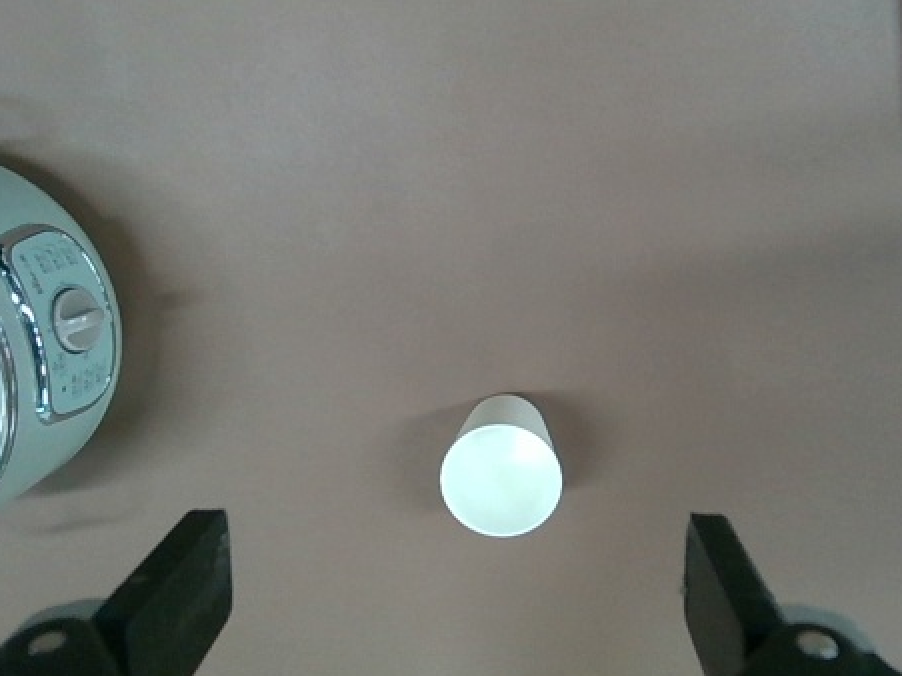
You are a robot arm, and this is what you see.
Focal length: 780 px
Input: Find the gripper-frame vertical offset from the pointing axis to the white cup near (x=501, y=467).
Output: Down by 91 millimeters.
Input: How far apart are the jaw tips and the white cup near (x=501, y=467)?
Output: Approximately 322 millimeters.
